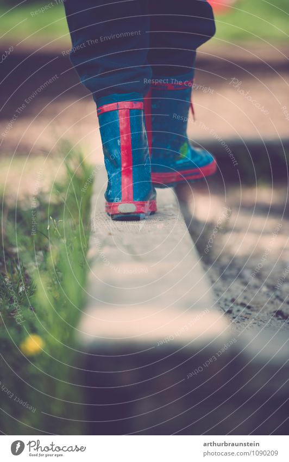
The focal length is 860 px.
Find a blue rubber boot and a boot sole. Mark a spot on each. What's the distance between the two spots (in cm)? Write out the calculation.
Blue rubber boot: at (126, 160), depth ~ 122.8 cm
Boot sole: at (182, 176), depth ~ 141.9 cm
Offset in the image plane ~ 8.9 cm
Depth offset = 141.9 - 122.8 = 19.1 cm
Straight-line distance = sqrt(offset in the image plane**2 + depth offset**2) = sqrt(8.9**2 + 19.1**2) = 21.1 cm
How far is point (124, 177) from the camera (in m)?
1.231
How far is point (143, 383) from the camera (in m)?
1.075
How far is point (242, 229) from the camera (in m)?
1.369
